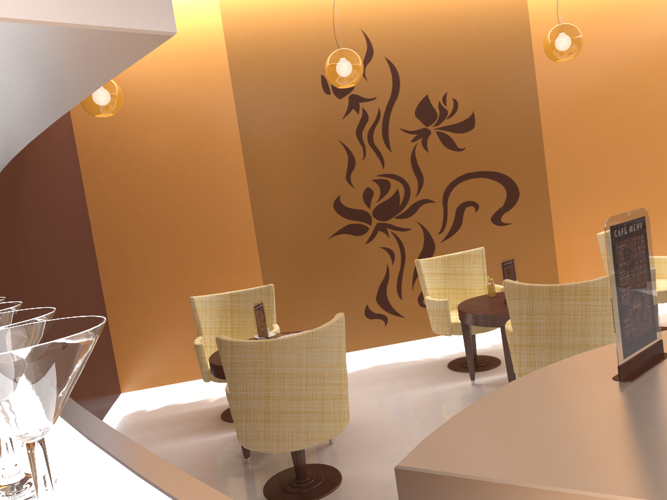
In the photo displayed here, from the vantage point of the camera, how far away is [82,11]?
1.31 ft

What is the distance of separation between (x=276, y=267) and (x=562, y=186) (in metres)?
3.12

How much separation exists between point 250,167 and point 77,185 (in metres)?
1.58

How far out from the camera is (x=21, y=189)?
3814 mm

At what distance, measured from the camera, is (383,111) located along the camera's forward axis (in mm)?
5791

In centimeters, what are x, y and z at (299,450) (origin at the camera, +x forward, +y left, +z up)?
(312, 18, -108)

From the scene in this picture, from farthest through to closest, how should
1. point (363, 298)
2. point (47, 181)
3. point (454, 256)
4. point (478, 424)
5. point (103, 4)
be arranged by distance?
point (363, 298)
point (454, 256)
point (47, 181)
point (478, 424)
point (103, 4)

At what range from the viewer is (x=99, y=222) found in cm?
548

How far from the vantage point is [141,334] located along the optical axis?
5.61 m

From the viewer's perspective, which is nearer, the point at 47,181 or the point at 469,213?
the point at 47,181

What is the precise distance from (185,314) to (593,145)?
456cm

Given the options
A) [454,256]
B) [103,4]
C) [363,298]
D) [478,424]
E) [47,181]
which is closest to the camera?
[103,4]

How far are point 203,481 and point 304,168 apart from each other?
10.2ft

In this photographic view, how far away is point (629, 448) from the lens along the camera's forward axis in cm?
111

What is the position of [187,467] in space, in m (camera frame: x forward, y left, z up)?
(3.95, 1.00, -1.48)

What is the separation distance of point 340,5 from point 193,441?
4.22 m

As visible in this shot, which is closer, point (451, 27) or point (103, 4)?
point (103, 4)

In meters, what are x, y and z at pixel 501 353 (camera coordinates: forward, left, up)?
(5.44, -1.58, -0.98)

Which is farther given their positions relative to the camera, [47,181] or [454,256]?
[454,256]

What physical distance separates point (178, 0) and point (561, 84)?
12.9 ft

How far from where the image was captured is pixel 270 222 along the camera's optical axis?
5.71 meters

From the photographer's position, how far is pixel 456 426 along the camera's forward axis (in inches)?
52.2

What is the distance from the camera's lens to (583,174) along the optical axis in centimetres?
613
